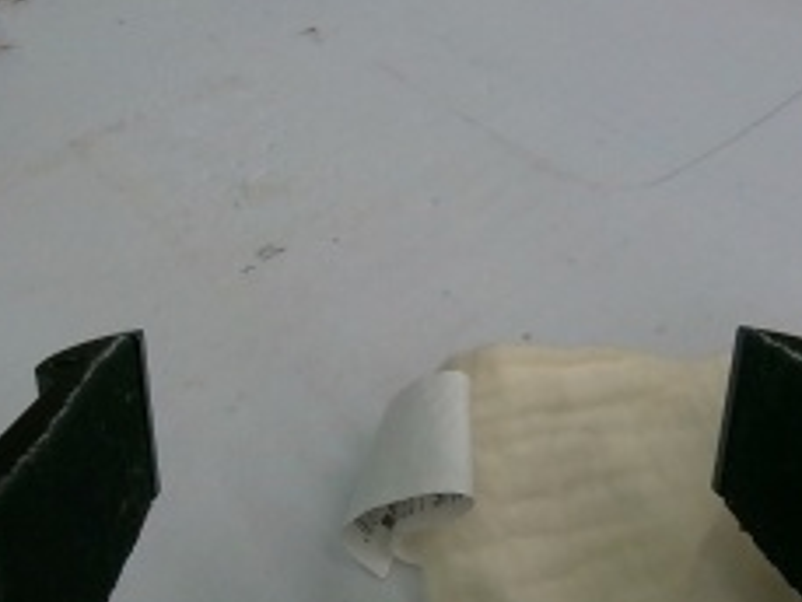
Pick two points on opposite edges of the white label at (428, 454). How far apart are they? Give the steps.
Actual size ~ 5.1 cm
Edge pixels: (381, 574), (462, 373)
Apparent size = sqrt((462 - 381)**2 + (574 - 373)**2) = 217 px
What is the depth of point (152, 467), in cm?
10.0
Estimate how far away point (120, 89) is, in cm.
30.5
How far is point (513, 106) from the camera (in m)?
0.29
